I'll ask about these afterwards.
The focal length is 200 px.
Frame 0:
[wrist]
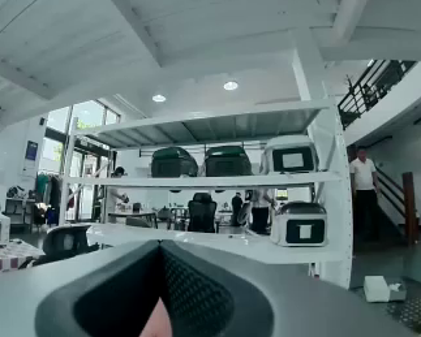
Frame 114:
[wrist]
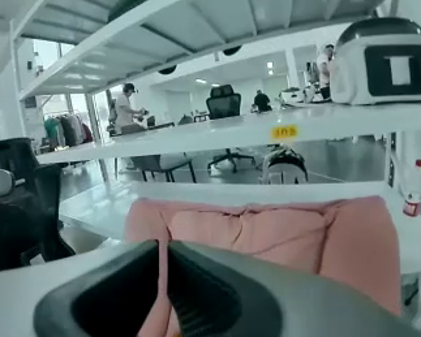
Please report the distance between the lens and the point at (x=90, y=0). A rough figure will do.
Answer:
0.7 m.
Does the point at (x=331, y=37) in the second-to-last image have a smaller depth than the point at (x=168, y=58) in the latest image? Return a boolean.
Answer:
False
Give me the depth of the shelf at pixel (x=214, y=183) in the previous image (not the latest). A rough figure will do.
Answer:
1.1 m.
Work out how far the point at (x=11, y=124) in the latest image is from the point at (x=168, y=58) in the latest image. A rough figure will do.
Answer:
4.1 m.
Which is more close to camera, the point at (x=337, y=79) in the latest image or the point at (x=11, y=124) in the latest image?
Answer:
The point at (x=337, y=79) in the latest image.
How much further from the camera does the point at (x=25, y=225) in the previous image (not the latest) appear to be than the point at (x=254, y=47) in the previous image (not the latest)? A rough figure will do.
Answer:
1.4 m.
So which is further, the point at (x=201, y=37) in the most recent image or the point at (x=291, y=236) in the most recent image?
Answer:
The point at (x=201, y=37) in the most recent image.
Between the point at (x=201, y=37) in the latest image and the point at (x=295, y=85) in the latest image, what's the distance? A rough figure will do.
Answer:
4.9 m.
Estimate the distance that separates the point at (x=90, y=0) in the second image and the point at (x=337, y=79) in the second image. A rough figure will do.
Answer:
1.2 m.
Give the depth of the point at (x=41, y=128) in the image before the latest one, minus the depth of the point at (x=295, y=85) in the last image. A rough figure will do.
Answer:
-1.3 m.
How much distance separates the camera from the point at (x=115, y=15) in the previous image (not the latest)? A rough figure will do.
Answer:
1.1 m.
